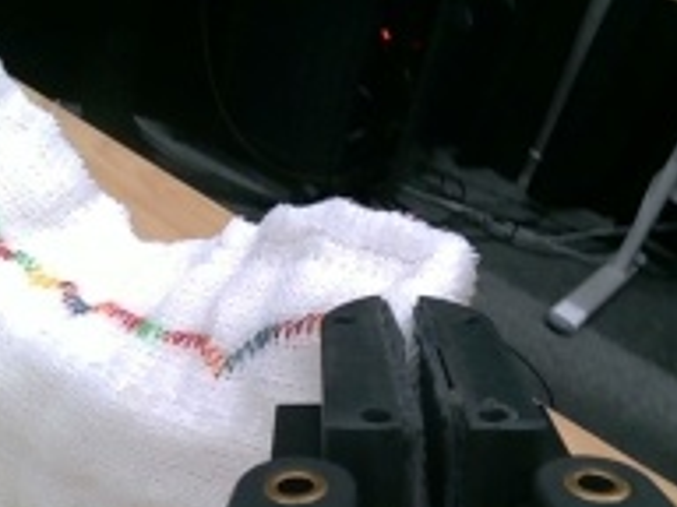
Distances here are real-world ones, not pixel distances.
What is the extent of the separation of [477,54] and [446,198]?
15.50 inches

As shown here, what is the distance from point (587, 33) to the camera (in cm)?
199.2

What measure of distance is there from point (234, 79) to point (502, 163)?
927mm

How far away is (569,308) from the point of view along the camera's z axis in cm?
176.4

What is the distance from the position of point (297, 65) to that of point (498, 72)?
0.757 metres

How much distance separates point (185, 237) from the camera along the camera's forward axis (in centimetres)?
52.1

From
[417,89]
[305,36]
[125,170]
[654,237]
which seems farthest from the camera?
[654,237]

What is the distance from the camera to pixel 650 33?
190.8 centimetres

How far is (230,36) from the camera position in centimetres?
165.5

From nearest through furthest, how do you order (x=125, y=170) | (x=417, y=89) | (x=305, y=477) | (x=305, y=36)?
(x=305, y=477)
(x=125, y=170)
(x=305, y=36)
(x=417, y=89)

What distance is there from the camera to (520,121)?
2207 millimetres

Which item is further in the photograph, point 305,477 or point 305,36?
point 305,36

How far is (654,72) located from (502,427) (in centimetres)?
208.0

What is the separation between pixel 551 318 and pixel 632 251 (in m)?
0.335

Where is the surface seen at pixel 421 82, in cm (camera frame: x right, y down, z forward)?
(18.5, -37.8, 173.9)

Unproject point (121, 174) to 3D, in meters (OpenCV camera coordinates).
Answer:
(-0.160, -0.058, 0.572)

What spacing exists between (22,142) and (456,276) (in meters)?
0.129

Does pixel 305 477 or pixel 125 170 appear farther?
pixel 125 170

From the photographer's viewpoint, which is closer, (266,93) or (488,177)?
(266,93)

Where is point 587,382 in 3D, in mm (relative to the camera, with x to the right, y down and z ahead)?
(525, 273, 1602)

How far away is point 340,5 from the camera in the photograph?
155.3cm

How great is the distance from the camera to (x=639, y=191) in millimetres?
2084

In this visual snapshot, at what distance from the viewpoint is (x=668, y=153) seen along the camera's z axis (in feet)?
6.593
